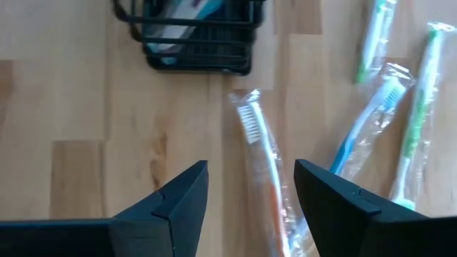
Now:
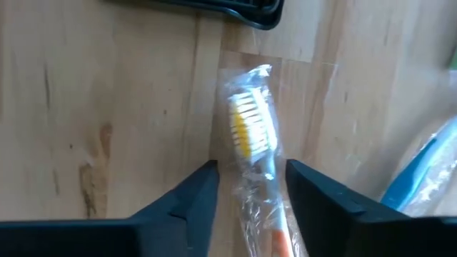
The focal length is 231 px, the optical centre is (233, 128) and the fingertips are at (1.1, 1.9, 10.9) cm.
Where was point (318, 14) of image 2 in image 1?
[273, 65]
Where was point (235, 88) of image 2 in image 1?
[239, 103]
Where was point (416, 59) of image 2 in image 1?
[336, 80]
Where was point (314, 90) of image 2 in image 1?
[278, 103]
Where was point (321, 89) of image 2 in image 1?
[282, 103]
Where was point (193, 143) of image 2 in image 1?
[213, 139]
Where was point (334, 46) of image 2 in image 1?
[285, 79]
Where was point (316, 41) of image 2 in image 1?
[274, 78]
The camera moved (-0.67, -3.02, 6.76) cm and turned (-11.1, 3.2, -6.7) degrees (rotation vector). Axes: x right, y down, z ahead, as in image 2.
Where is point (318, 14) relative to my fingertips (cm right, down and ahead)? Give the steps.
Same point in image 1: (273, 65)
Lens distortion: small
Without the rotation = (273, 65) rotated by (11.1, -3.2, 6.7) degrees = (273, 19)
Shift in x = 273 - 318 = -45 px
Pixels from centre = 273 - 233 = 40 px
Depth = (focal length * move right - pixels from centre * move ahead) / shift = (231 * (-0.67) - 40 * 6.76) / (-45) = (-154.77 - 270.4) / (-45) = -425.17 / (-45) = 9.4 cm
Right of the camera = (x - centre x) * depth / focal length = (318 - 233) * 9.4 / 231 = 3.5 cm
Down from the camera = (y - centre y) * depth / focal length = (14 - 128) * 9.4 / 231 = -4.6 cm
From the fingertips = (right, down, depth) - fingertips = (3.5, -4.6, 9.4) - (1.1, 1.9, 10.9) = (2.4, -6.5, -1.5) cm
Would closing now pinch that exact spot? no
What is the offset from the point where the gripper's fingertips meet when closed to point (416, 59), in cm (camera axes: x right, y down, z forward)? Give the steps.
Same point in image 1: (336, 80)
Lens distortion: small
Without the rotation = (336, 80) rotated by (11.1, -3.2, 6.7) degrees = (334, 45)
Shift in x = 334 - 416 = -82 px
Pixels from centre = 334 - 233 = 101 px
Depth = (focal length * move right - pixels from centre * move ahead) / shift = (231 * (-0.67) - 101 * 6.76) / (-82) = (-154.77 - 682.76) / (-82) = -837.53 / (-82) = 10.2 cm
Right of the camera = (x - centre x) * depth / focal length = (416 - 233) * 10.2 / 231 = 8.1 cm
Down from the camera = (y - centre y) * depth / focal length = (59 - 128) * 10.2 / 231 = -3.0 cm
From the fingertips = (right, down, depth) - fingertips = (8.1, -3.0, 10.2) - (1.1, 1.9, 10.9) = (7.0, -4.9, -0.7) cm
Would closing now pinch that exact spot? no
